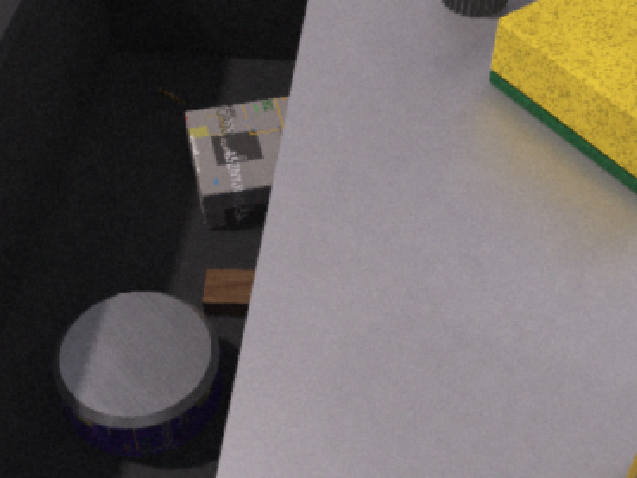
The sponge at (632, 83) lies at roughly 39.6 cm from the camera.
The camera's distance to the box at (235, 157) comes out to 61.7 cm.
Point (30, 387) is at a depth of 53.9 cm.
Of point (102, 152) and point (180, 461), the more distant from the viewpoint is point (102, 152).
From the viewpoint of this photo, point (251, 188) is 60.0 cm away.
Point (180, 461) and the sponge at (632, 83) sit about 27.6 cm from each other.
